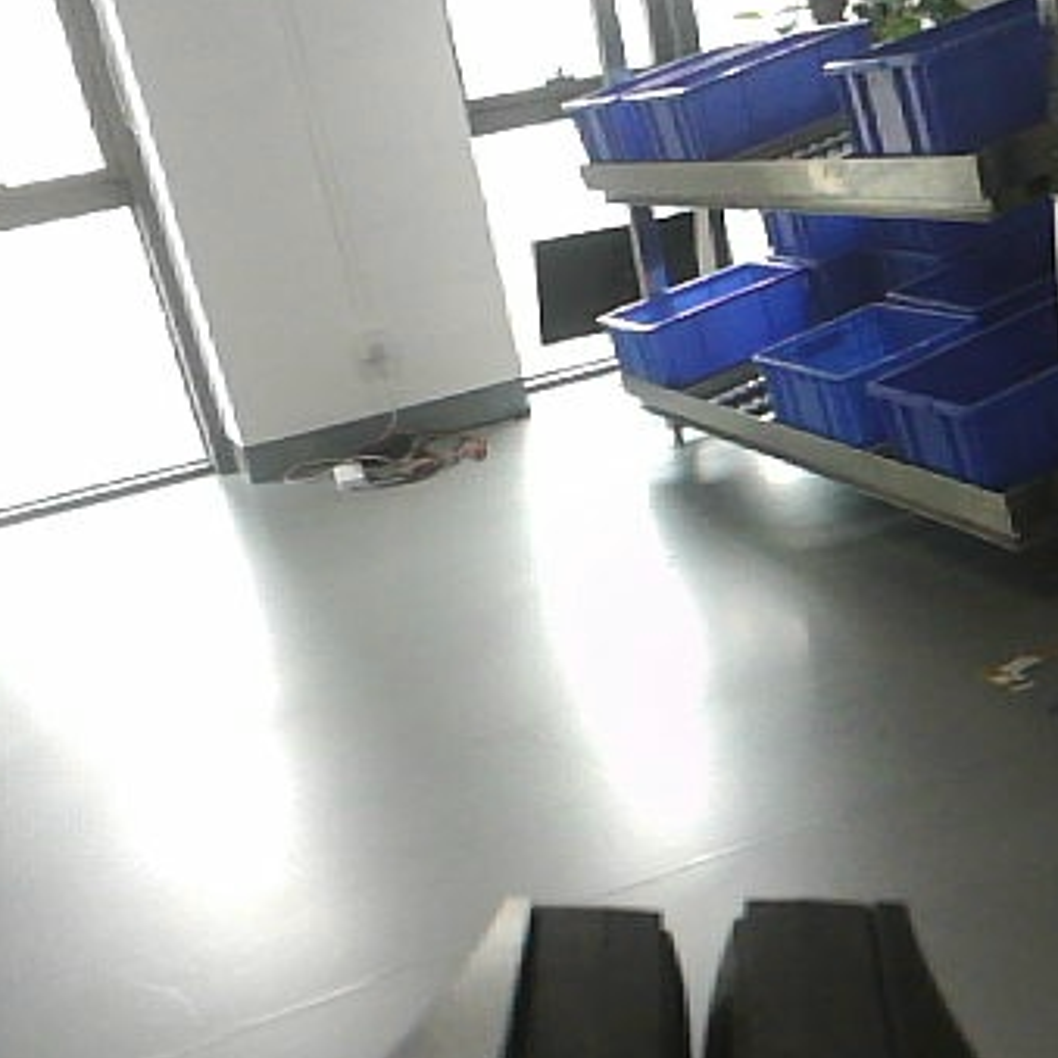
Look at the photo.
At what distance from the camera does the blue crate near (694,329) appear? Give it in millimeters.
3801 mm
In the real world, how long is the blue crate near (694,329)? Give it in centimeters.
50.9 cm
